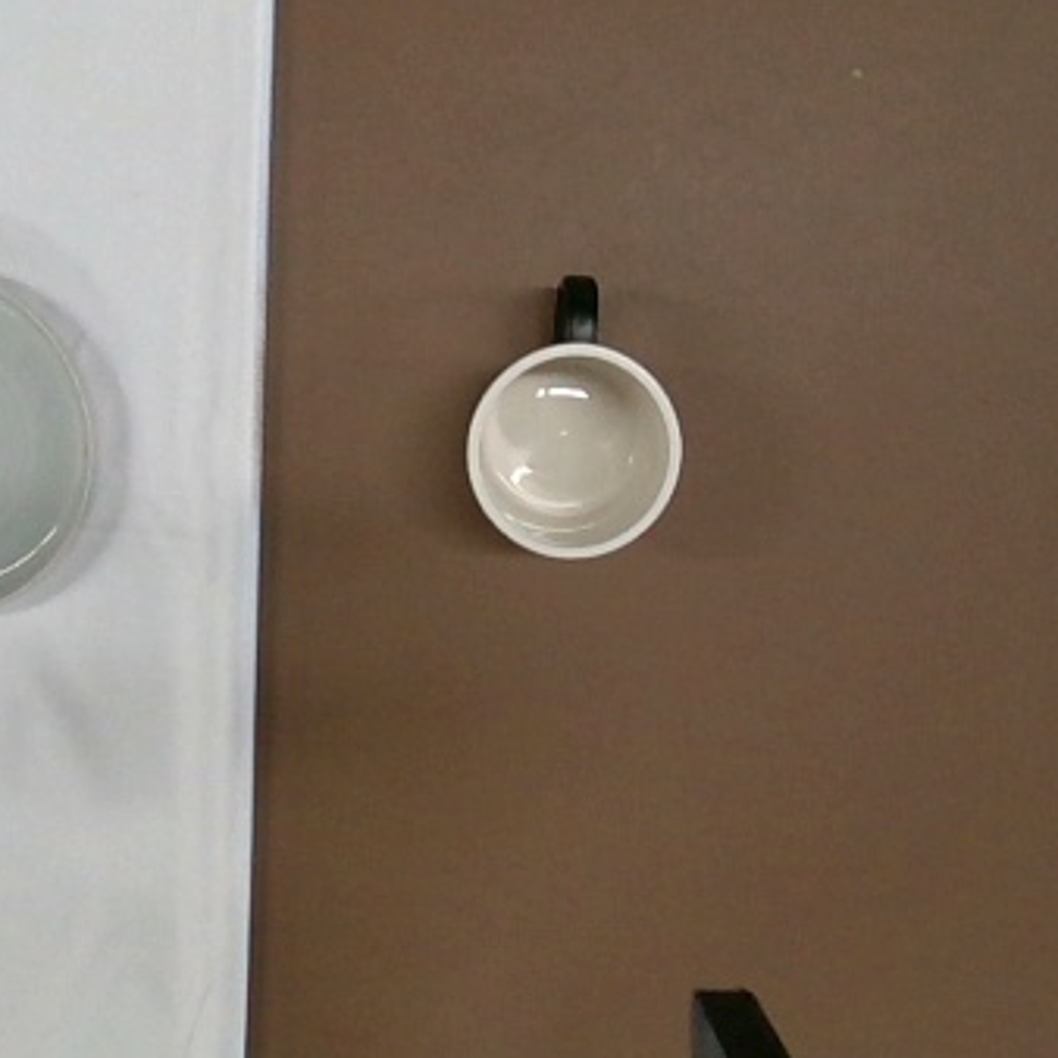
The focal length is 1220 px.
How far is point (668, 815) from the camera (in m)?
0.646
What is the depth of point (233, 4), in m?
0.585
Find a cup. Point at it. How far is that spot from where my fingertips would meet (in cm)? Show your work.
Where the fingertips would meet: at (335, 1015), depth ≈ 16.4 cm
Cup: at (577, 446), depth ≈ 61.0 cm
Forward = object depth - fingertip depth = 61.0 - 16.4 = 44.6 cm
Right of the fingertips ≈ 9.2 cm
Down from the fingertips ≈ -12.4 cm
Straight-line distance = √(forward² + right² + down²) = √(44.6² + 9.2² + (-12.4)²) = 47.2 cm
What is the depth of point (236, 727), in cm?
65.5
